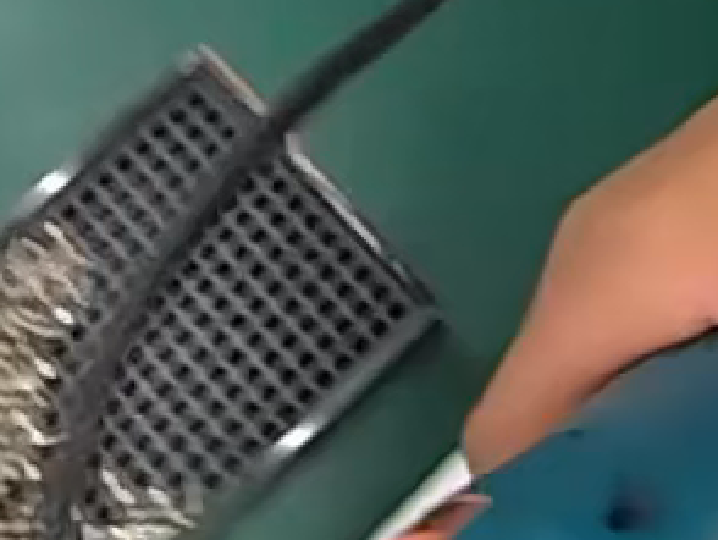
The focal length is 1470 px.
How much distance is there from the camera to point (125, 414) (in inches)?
13.81

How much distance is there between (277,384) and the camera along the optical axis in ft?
1.154

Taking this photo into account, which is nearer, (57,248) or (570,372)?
(570,372)

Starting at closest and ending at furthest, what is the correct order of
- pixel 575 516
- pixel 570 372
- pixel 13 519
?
pixel 575 516, pixel 570 372, pixel 13 519

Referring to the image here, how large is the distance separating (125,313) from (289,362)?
41mm

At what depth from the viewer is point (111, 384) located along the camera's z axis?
35.1 cm

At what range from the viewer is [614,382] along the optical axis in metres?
0.251

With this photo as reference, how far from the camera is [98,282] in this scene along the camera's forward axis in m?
0.355

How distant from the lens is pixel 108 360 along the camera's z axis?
35.2cm

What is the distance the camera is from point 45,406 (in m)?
0.349

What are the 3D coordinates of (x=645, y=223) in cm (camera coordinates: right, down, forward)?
(4.9, -0.8, 25.6)

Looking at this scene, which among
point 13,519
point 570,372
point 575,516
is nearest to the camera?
point 575,516

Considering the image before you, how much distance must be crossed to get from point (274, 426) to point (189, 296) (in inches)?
1.49

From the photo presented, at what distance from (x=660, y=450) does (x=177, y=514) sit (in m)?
0.151

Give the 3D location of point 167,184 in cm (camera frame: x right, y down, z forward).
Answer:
(-4.7, -2.1, 36.0)

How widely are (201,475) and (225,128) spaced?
0.085 m

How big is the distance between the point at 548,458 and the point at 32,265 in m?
0.174

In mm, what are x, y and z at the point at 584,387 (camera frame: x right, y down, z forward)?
(38, 20, 251)

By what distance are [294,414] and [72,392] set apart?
2.10 inches

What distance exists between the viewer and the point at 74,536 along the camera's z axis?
0.345 meters

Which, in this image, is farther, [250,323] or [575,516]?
[250,323]

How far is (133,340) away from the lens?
1.160 feet
